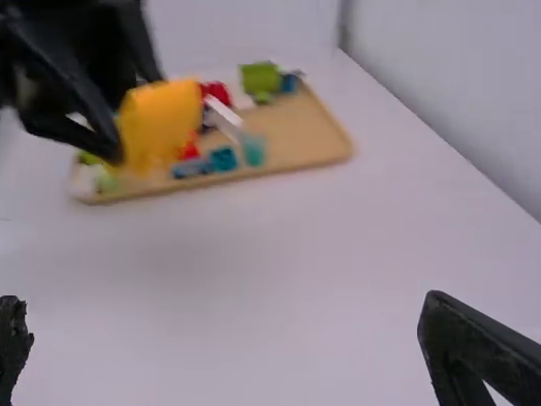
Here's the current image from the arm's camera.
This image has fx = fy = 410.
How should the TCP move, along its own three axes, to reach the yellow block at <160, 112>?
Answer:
Left by 1.0 in / up by 0.8 in / forward by 3.4 in
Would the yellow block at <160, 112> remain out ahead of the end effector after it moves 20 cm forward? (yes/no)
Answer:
No
